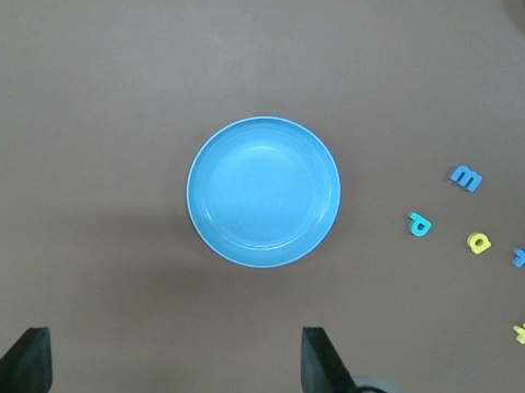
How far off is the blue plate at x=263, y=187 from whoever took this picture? 22.3 in
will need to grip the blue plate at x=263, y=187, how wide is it 7.7 in
